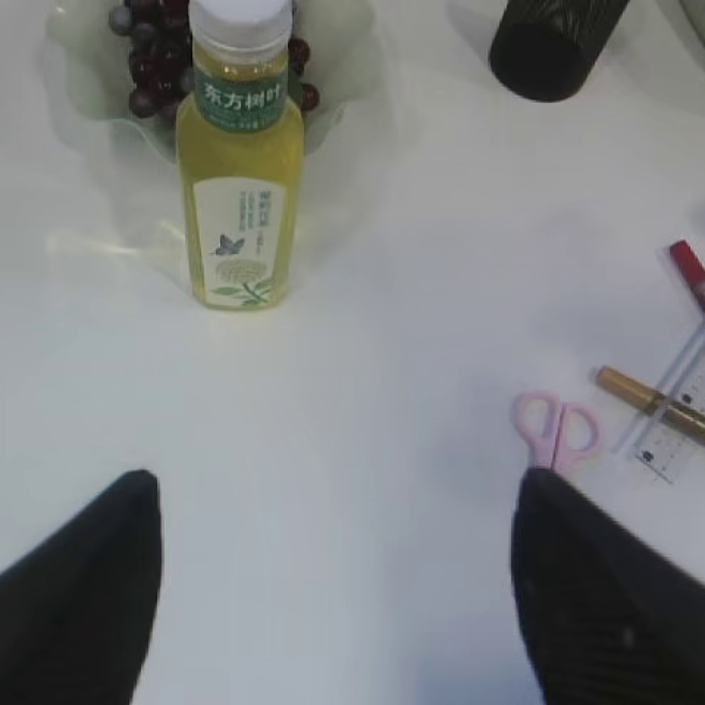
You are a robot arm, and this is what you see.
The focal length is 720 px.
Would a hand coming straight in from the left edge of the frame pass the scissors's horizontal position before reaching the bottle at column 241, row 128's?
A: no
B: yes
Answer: A
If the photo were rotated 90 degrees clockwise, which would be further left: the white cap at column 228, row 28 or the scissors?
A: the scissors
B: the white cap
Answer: A
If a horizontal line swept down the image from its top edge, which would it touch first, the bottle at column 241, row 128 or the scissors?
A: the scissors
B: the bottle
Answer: B
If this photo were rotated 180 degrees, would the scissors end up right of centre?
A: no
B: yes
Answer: A
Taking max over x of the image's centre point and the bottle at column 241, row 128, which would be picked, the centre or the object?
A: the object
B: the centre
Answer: B
